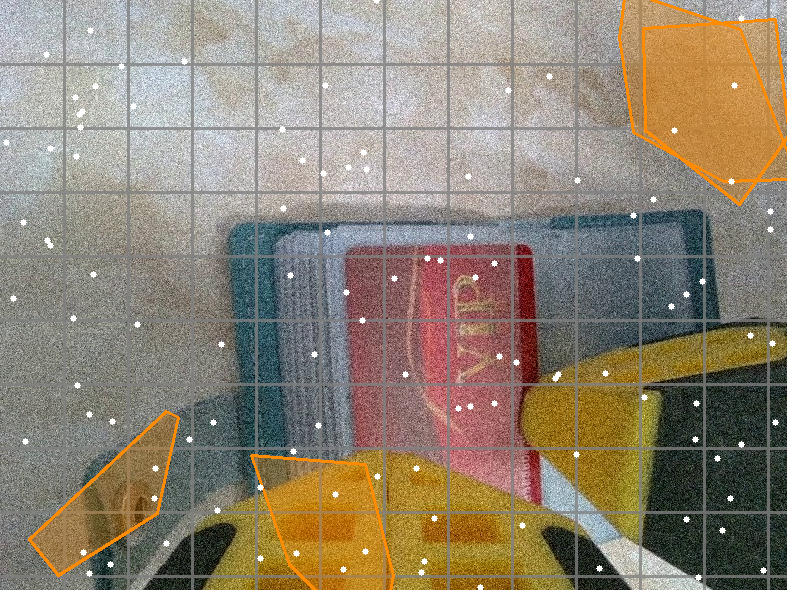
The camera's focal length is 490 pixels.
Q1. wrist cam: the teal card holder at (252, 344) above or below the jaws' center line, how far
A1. 1.0 centimeters up.

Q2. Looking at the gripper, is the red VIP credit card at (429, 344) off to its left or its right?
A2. Right.

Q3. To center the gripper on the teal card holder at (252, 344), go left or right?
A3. Left.

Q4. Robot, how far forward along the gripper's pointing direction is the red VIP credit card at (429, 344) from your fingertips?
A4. ~3.8 centimeters.

